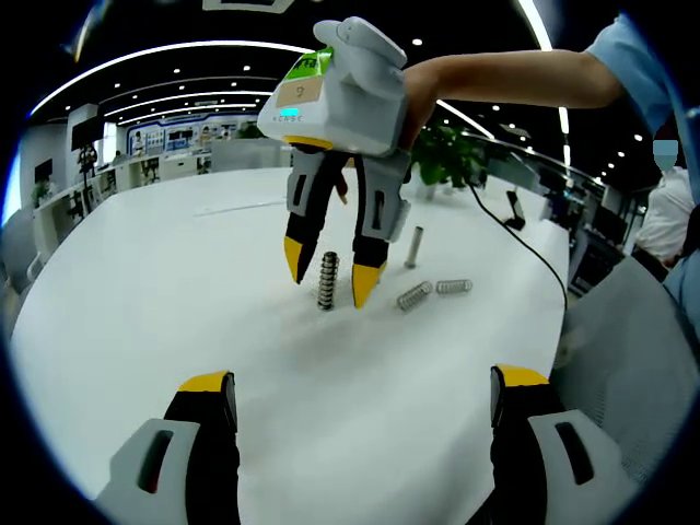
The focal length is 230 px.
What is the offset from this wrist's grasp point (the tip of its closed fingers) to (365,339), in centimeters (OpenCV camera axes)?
(0.1, 0.8, 8.3)

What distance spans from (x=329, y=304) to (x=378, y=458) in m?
0.149

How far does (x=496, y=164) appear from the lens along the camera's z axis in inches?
197.23

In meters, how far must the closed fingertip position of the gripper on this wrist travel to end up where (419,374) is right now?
0.077

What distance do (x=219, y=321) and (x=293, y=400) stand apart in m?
0.106

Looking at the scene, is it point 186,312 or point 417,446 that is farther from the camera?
point 186,312

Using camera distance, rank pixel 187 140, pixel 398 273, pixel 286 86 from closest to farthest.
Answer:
pixel 286 86
pixel 398 273
pixel 187 140

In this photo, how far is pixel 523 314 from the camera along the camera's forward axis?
259 mm

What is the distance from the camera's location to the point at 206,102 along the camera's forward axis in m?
4.282

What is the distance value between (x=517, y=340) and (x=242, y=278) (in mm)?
330

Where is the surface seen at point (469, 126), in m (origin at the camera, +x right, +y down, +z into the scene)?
(3.028, -3.837, 5.056)

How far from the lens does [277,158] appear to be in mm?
1271

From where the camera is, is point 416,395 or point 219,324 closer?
point 416,395

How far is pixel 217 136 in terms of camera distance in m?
4.753

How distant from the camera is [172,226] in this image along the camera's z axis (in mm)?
330

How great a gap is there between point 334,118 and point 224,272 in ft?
0.773

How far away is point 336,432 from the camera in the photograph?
0.120m

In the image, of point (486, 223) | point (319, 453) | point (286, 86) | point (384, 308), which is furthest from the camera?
point (486, 223)

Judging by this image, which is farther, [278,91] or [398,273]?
[398,273]

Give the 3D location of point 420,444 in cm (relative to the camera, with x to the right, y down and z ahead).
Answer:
(4.0, 11.9, 11.5)

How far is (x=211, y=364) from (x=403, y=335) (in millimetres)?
171

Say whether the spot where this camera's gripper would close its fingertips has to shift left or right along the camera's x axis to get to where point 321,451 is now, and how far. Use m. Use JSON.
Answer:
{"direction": "left", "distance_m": 0.028}

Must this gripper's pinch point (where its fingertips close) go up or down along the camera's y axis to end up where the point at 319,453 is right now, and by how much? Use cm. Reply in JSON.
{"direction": "down", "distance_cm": 5.6}

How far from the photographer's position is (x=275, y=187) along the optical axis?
0.636 m

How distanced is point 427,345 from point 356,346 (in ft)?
0.219

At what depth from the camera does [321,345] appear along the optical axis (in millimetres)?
185

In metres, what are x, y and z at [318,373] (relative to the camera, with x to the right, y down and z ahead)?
(-0.031, 0.082, 0.160)
